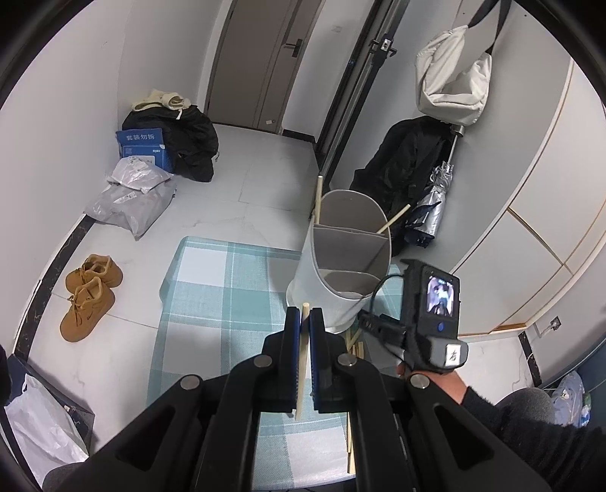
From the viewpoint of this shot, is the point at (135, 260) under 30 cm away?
no
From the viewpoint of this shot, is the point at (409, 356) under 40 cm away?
yes
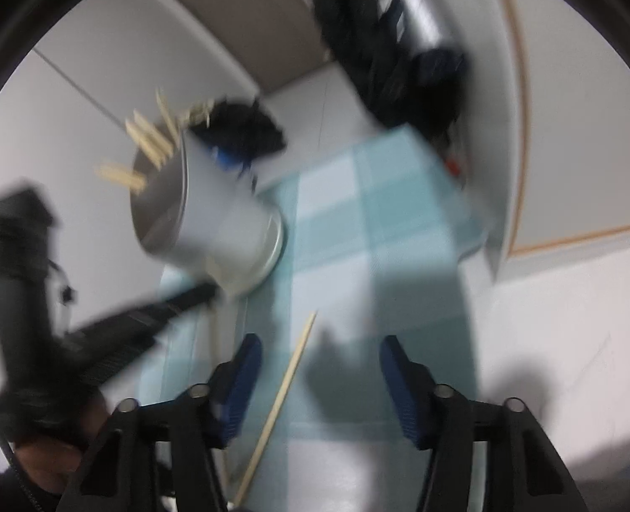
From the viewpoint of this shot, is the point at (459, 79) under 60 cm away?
yes
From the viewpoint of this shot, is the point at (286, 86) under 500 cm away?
yes
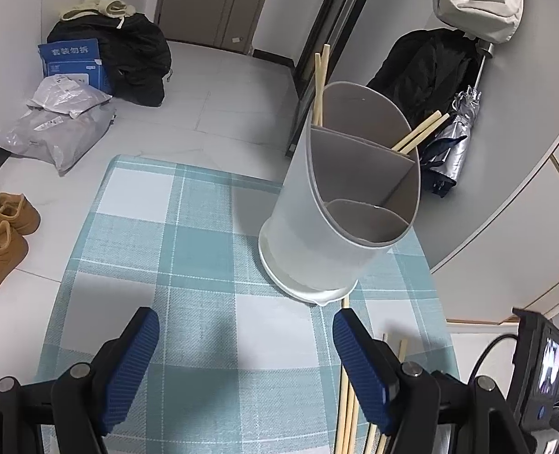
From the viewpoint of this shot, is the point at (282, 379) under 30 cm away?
yes
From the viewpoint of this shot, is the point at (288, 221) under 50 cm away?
yes
